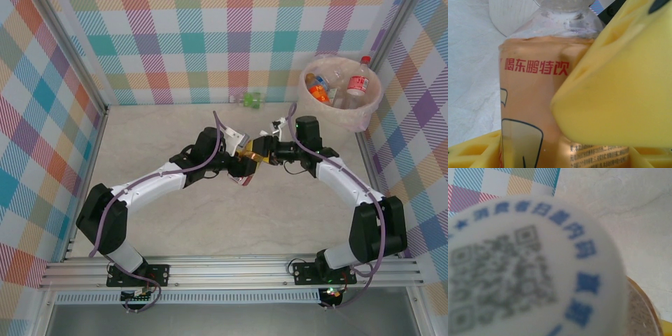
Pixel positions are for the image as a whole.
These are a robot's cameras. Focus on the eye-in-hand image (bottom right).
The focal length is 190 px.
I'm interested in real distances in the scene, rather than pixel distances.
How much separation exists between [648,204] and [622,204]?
0.062 m

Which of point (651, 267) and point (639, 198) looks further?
point (639, 198)

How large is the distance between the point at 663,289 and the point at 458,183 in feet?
2.175

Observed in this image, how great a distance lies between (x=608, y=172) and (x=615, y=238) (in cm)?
16.4

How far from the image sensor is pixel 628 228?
0.364m

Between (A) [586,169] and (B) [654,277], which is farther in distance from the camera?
(A) [586,169]

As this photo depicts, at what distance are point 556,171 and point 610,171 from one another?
0.374 m

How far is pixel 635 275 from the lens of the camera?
1.094 ft

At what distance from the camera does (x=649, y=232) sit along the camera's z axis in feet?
1.050

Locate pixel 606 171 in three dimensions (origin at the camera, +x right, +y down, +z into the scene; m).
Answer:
(0.108, -0.187, 0.447)

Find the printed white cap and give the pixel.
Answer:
(511, 290)

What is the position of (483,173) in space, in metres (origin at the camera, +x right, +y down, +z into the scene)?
(-0.264, -0.270, 0.653)

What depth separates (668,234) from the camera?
11.41 inches

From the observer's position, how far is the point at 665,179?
0.305 m

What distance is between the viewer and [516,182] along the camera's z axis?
70.6 cm

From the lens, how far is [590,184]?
19.71 inches

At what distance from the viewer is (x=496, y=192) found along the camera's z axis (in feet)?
2.250

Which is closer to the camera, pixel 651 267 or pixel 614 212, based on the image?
pixel 651 267
